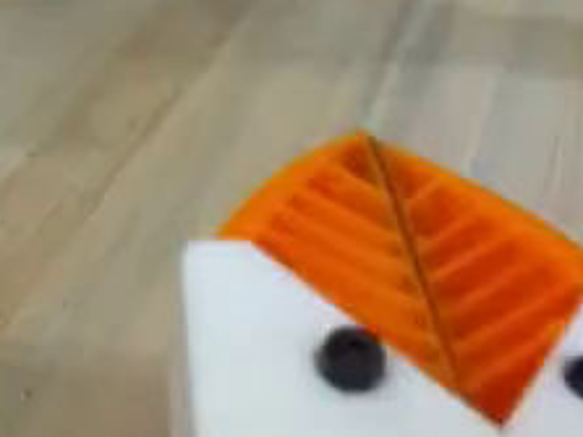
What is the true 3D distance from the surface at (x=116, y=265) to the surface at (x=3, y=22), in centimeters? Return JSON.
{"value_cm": 19.8}
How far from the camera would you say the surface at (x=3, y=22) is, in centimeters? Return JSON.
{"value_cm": 51.0}
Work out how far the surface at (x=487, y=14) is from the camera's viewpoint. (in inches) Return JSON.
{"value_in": 23.5}
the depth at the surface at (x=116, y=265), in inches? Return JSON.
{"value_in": 15.3}
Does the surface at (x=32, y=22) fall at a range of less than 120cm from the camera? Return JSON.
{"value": true}
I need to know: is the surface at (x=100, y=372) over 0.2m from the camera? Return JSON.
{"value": true}
